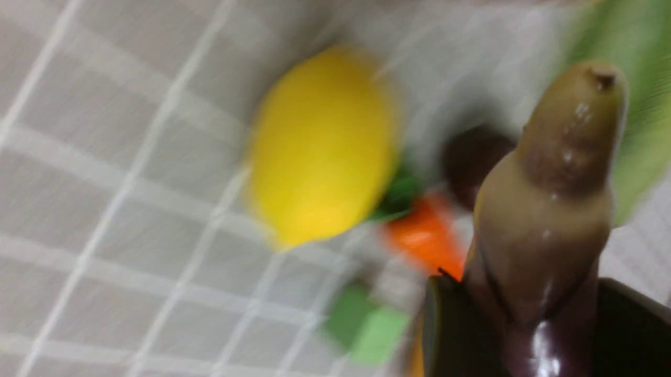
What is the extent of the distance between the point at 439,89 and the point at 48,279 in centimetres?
23.9

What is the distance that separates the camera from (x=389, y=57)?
0.886 ft

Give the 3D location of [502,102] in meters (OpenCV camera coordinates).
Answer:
(0.123, -0.069, 0.356)

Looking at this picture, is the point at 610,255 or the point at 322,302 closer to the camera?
the point at 322,302

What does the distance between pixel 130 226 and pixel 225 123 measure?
0.211 ft

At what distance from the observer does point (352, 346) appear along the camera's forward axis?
0.973 feet

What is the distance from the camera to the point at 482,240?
9.9 centimetres

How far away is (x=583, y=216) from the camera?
0.087 metres

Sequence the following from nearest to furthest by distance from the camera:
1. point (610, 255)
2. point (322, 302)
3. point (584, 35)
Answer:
point (322, 302) < point (584, 35) < point (610, 255)

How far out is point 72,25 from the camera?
17.3 cm

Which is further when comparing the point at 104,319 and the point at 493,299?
the point at 104,319

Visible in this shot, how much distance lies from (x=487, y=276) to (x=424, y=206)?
195 mm

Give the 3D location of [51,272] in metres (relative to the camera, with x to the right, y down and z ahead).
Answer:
(-0.123, 0.033, 0.203)

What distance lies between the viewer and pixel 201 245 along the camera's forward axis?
24.1 cm

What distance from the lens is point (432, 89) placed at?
0.991 ft

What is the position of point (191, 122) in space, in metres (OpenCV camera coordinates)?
(-0.067, -0.033, 0.215)

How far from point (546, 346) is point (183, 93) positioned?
0.569ft

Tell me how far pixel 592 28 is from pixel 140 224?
1.142 feet

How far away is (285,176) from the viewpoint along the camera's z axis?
20.6 cm

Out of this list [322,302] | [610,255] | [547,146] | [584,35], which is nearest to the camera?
[547,146]

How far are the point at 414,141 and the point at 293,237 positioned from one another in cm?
12.6

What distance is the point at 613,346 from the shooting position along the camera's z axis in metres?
0.099

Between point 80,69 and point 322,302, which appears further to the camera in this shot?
point 322,302
